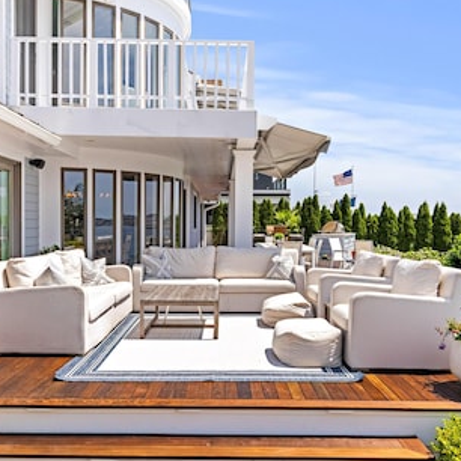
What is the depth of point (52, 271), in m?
5.391
